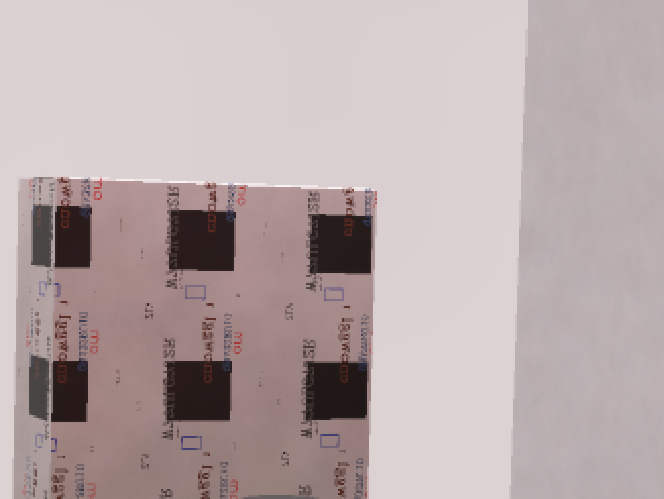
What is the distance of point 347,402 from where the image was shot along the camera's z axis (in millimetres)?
1084

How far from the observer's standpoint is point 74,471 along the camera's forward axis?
1030 millimetres

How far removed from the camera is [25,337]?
1066mm

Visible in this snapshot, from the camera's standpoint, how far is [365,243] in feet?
3.562
